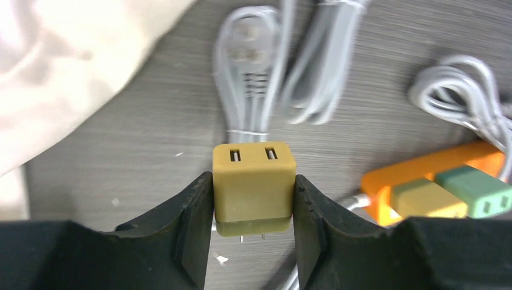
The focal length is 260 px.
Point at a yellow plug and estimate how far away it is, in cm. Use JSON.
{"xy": [255, 166], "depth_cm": 12.0}
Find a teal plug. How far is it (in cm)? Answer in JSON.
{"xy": [480, 190], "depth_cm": 22.1}
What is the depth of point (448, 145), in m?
0.29
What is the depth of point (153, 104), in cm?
20.2
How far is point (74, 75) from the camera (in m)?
0.15
